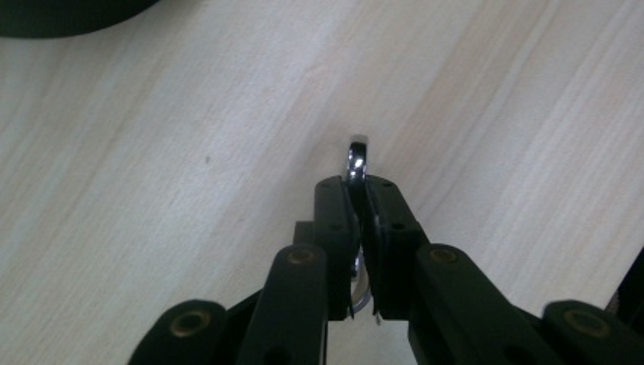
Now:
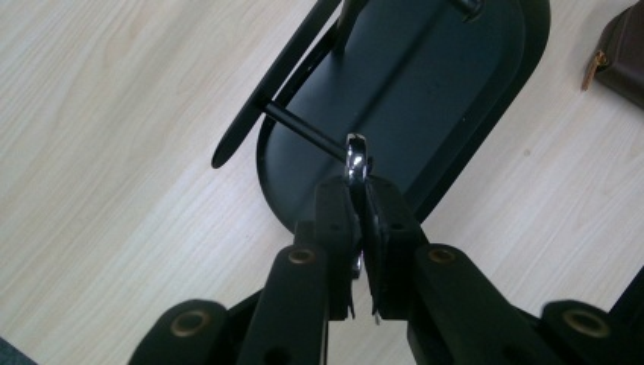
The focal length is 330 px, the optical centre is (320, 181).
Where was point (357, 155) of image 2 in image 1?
moved
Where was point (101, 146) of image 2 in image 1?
out of view
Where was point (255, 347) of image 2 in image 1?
on the gripper
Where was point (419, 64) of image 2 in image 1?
out of view
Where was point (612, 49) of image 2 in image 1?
out of view
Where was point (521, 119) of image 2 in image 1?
out of view
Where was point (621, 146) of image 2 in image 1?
out of view
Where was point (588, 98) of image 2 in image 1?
out of view
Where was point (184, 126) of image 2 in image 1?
out of view
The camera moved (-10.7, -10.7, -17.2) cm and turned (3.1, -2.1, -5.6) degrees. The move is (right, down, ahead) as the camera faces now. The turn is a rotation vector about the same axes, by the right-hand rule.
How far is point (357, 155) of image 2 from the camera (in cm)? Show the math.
In image 1: it moved, so can't triangulate
Depth by eye ≈ 10.5 cm
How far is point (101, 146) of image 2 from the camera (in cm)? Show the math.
In image 1: out of view, so can't triangulate
Depth by eye ≈ 27.8 cm
